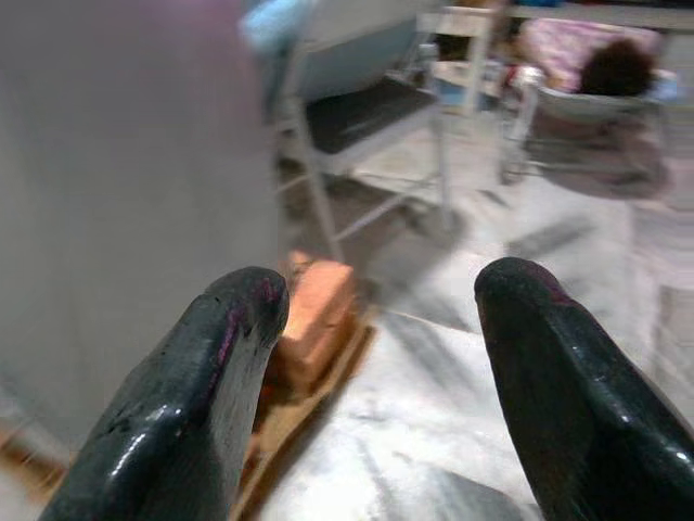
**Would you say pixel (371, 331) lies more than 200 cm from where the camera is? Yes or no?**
no

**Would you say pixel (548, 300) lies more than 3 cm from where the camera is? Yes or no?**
yes

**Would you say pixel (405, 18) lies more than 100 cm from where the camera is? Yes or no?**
no

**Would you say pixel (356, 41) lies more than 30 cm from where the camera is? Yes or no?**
yes

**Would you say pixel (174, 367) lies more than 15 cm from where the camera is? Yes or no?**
no

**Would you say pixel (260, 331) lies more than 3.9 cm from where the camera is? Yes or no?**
yes

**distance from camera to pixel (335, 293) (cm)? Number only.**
82.9

